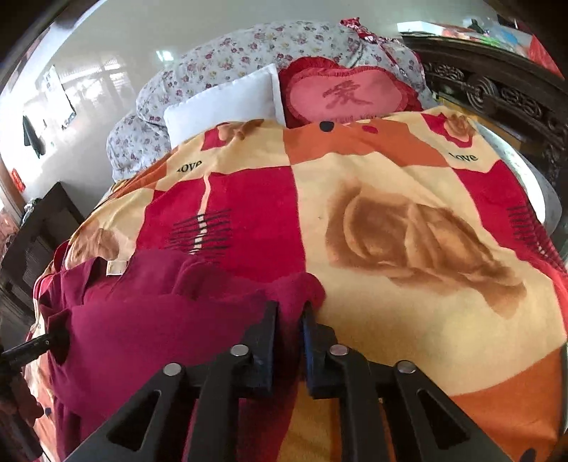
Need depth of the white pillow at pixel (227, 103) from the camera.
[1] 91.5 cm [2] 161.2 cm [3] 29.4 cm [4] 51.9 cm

4

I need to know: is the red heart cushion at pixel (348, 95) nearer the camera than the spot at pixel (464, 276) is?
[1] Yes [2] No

2

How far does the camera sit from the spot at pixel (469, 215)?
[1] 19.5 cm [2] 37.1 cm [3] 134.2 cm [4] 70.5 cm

1

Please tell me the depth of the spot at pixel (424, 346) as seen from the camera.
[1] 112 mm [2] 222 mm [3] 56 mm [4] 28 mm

1

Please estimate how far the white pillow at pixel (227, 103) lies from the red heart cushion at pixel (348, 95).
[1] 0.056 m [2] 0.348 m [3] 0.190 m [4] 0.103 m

2

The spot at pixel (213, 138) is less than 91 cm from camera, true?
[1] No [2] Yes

2

